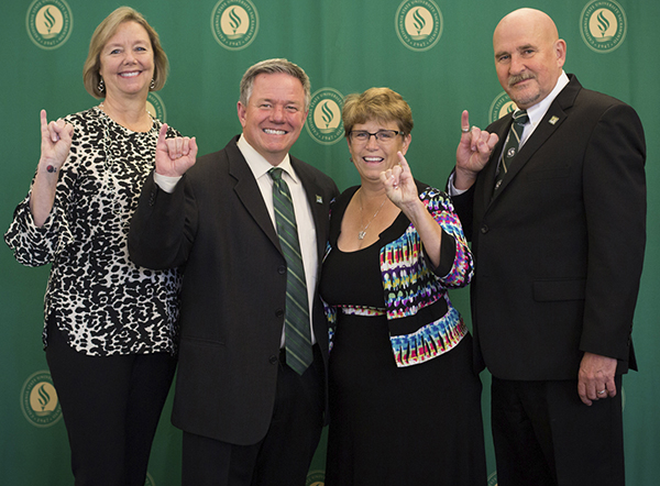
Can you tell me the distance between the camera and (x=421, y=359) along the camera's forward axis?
1.75 m

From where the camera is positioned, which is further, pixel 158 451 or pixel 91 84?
pixel 158 451

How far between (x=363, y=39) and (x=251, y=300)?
150 centimetres

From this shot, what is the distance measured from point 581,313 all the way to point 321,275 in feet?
2.71

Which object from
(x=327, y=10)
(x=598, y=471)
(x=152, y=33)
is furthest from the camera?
(x=327, y=10)

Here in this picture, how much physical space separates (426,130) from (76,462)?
1.98m

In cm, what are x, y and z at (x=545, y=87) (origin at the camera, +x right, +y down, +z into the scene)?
(71, -51, 181)

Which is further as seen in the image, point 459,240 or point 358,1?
point 358,1

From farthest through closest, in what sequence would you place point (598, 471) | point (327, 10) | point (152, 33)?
point (327, 10) → point (152, 33) → point (598, 471)

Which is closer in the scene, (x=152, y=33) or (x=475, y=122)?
(x=152, y=33)

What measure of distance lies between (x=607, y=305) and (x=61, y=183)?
1.66 meters

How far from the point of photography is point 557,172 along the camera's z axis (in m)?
1.68

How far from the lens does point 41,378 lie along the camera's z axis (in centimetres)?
259

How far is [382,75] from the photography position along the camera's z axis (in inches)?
103

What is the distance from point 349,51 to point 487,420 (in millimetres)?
1916

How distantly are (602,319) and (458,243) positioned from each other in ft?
1.51

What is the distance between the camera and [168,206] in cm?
154

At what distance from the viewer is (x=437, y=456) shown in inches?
69.5

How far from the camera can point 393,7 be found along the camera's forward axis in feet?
8.52

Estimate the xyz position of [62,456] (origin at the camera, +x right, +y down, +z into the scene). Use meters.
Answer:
(-1.26, 1.01, 2.59)

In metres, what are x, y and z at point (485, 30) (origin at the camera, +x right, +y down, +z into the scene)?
(0.74, -1.01, 2.60)

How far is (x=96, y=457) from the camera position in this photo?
1707 millimetres

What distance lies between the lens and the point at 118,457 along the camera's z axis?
1.74 metres
